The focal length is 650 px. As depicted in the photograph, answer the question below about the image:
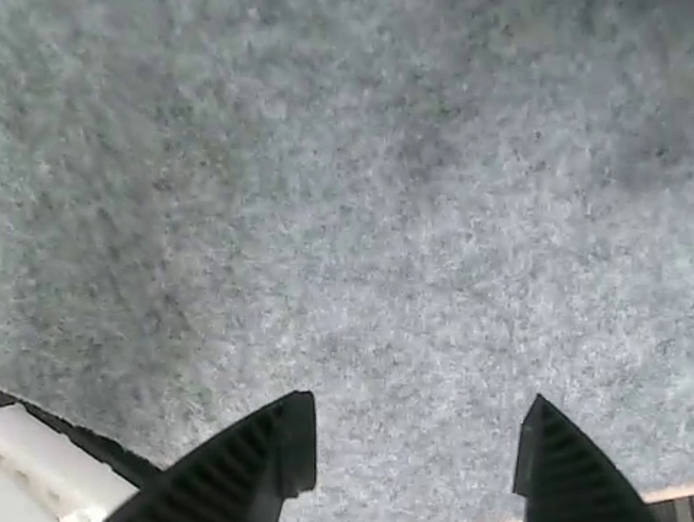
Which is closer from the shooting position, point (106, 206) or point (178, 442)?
point (106, 206)

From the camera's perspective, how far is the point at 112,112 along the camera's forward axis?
161 millimetres

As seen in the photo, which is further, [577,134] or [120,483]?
[120,483]

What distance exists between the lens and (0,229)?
0.18m

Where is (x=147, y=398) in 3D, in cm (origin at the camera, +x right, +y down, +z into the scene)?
(-6.0, 4.1, 19.6)

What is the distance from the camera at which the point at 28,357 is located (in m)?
0.19

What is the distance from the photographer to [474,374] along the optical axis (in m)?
0.18

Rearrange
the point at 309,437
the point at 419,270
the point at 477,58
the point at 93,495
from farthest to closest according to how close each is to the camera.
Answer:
the point at 93,495, the point at 419,270, the point at 477,58, the point at 309,437

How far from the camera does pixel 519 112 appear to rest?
0.15m

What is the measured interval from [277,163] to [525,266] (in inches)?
2.66

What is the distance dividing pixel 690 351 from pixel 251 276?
0.12 metres

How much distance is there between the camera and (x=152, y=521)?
0.293ft

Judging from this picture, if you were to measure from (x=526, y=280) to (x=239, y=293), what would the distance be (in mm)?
76

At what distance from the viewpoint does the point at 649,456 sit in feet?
0.61

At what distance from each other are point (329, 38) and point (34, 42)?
7.0 centimetres

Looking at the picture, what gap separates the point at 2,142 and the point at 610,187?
0.15 m

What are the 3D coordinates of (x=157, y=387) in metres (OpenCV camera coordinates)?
(-0.057, 0.038, 0.194)

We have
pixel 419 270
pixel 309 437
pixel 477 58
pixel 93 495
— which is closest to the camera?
pixel 309 437

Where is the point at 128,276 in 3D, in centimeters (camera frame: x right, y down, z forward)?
(-6.0, 0.4, 17.9)

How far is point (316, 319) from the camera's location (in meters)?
0.18

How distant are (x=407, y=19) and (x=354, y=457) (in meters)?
0.12

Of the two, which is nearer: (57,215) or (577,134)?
(577,134)

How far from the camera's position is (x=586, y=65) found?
14.5 cm
